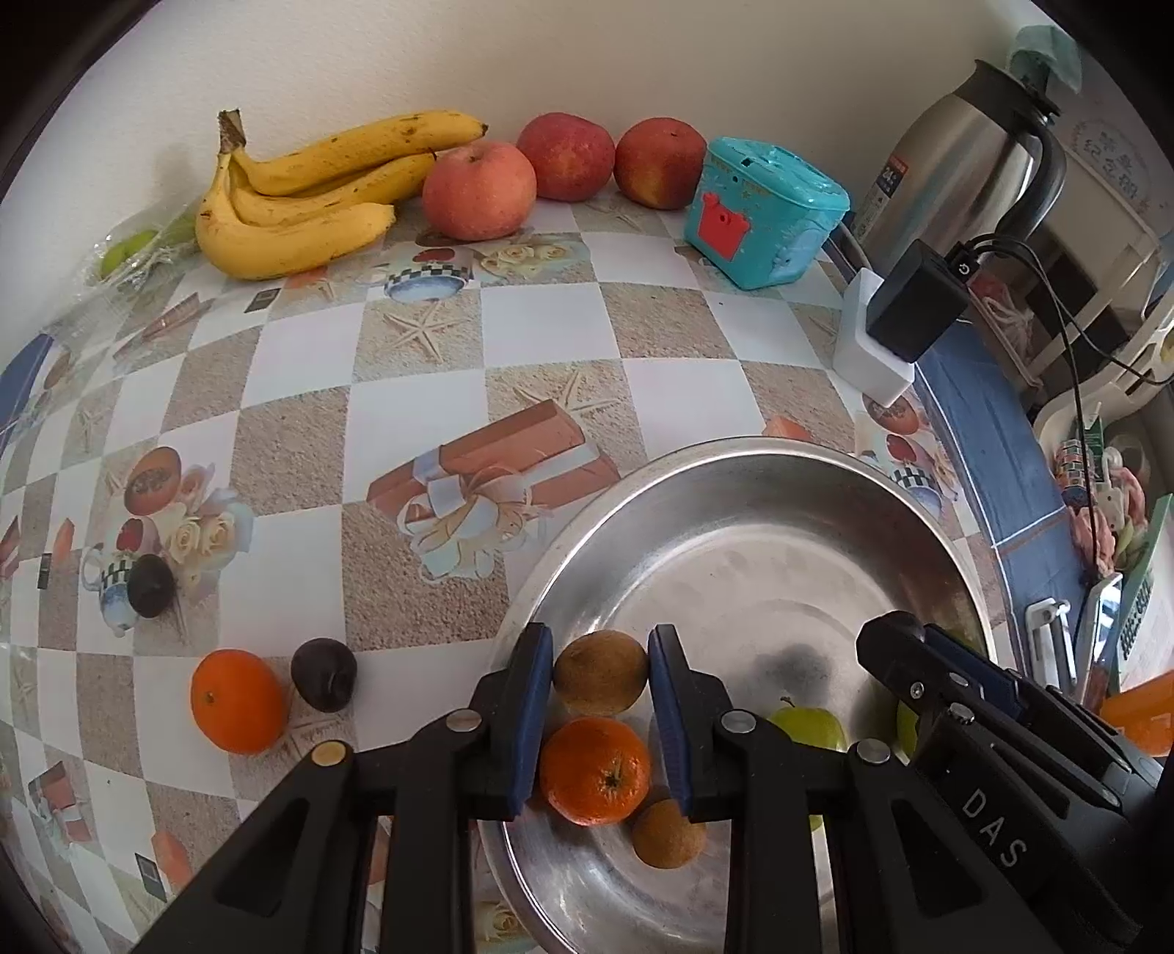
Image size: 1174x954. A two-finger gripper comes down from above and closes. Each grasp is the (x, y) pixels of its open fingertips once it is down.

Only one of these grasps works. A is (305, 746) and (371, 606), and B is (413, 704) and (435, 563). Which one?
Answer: A

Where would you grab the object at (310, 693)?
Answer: [[330, 740], [333, 611]]

